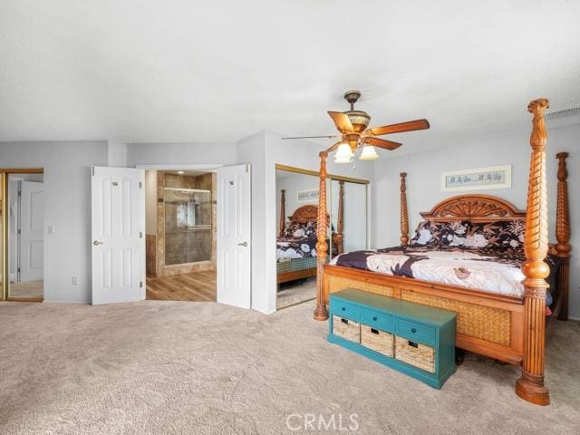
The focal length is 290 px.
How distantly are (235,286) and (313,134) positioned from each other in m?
2.39

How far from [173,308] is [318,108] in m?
3.21

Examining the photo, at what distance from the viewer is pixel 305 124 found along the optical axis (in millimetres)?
3537

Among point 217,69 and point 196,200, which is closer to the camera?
point 217,69

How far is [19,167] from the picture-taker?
4.30m

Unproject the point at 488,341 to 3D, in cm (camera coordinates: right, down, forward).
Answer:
(158, 99, 229)

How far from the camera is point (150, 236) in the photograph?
20.1 feet

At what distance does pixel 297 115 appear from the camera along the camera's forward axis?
3246 mm

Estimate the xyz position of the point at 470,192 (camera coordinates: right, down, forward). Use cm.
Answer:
(280, -39, 446)

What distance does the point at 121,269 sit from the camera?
4266mm

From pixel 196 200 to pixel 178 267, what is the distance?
1.56 m

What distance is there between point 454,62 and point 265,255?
9.13ft

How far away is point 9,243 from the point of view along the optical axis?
15.0 ft

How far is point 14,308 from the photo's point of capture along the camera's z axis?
156 inches

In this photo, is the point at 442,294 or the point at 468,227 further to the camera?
the point at 468,227

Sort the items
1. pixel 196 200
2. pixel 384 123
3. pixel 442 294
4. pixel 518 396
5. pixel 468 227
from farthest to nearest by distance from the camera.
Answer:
pixel 196 200
pixel 468 227
pixel 384 123
pixel 442 294
pixel 518 396

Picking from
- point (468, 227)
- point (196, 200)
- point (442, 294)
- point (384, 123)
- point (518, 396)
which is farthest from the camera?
point (196, 200)

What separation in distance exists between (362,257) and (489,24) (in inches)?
87.9

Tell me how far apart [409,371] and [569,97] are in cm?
299

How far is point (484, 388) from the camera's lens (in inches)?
83.4

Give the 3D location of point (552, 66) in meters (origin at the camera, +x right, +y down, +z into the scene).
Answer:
(2.03, -1.17, 2.23)

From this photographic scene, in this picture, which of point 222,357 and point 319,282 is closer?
point 222,357

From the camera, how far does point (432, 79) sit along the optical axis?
96.2 inches
